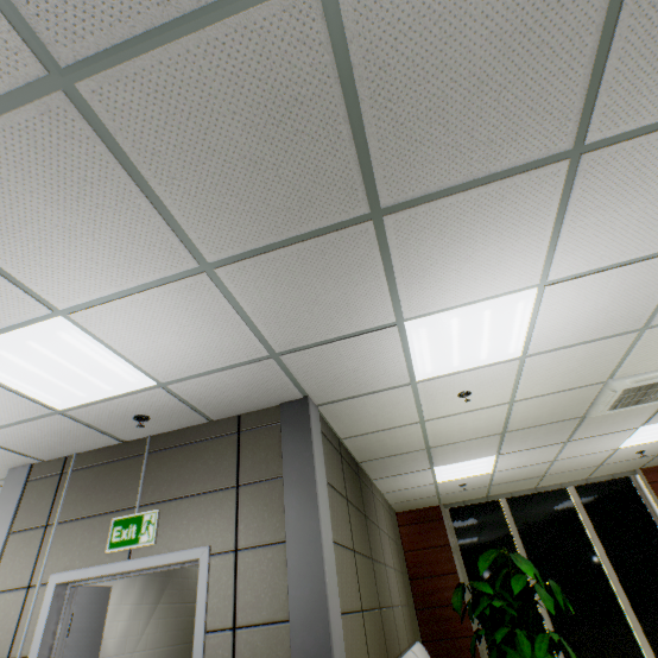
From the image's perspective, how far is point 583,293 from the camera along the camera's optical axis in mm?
2802

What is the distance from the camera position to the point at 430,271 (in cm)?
243

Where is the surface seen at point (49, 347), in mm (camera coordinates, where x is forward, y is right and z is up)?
(2579, -1909, -128)

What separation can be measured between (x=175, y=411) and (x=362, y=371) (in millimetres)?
1781

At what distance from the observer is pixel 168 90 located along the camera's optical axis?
1.48 m

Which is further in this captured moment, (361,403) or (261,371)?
(361,403)

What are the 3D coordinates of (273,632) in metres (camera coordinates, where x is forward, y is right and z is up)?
(2.61, -0.39, -2.13)

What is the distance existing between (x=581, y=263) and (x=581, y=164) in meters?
0.81

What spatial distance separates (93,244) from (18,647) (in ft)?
11.4

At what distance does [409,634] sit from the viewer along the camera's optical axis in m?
5.82

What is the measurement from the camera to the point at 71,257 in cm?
202

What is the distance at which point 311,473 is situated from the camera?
3.14 meters

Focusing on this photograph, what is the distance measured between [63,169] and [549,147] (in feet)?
7.29

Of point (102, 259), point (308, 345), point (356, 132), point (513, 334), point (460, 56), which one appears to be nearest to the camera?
point (460, 56)

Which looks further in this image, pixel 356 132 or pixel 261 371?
pixel 261 371

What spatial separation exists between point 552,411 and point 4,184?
5.33 m

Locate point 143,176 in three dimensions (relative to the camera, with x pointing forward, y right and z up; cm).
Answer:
(174, -84, 69)

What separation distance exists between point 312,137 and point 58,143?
3.44ft

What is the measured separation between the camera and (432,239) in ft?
7.28

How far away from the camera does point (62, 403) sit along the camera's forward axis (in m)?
3.16

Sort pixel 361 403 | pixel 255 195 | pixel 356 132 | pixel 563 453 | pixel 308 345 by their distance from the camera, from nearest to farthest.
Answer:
pixel 356 132 → pixel 255 195 → pixel 308 345 → pixel 361 403 → pixel 563 453

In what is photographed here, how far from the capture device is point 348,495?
166 inches

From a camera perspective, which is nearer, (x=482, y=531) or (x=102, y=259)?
(x=102, y=259)
